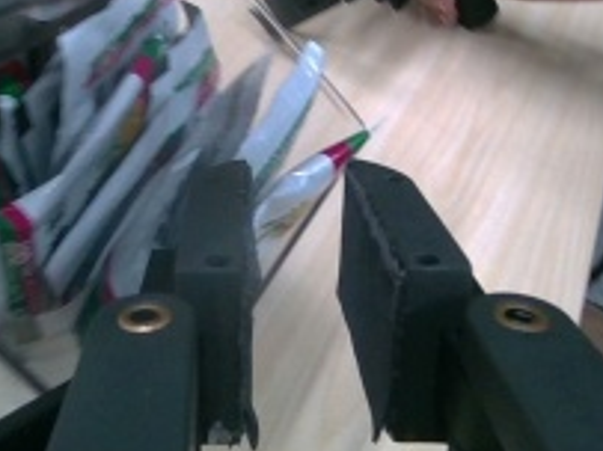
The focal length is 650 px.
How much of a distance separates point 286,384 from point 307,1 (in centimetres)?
21.9

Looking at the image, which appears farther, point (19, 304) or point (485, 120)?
point (485, 120)

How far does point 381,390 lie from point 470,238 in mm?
225

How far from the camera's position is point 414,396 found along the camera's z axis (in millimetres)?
83

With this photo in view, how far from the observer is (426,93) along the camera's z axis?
36.3 centimetres

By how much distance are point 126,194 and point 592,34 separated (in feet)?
1.368

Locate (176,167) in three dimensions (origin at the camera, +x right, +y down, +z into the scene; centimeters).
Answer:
(-3.1, -1.4, 15.5)

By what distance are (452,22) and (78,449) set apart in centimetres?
40.2

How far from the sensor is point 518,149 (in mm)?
351

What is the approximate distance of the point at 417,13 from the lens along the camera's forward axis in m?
0.417

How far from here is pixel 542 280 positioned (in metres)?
0.295

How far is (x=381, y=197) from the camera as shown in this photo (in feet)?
0.314

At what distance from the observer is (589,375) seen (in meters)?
0.065

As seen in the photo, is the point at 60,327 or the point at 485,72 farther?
the point at 485,72

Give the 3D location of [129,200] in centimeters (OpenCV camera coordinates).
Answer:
(-3.9, -0.6, 14.1)

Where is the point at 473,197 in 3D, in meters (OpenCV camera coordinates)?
(0.081, -0.014, 0.318)

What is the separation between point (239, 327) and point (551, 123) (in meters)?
0.339

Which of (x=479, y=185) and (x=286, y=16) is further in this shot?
(x=286, y=16)

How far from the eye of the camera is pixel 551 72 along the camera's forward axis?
0.409 metres

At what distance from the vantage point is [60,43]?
112 millimetres

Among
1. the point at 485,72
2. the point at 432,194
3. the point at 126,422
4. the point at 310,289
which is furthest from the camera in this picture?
the point at 485,72

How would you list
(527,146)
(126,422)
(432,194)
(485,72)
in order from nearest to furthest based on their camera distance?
(126,422)
(432,194)
(527,146)
(485,72)
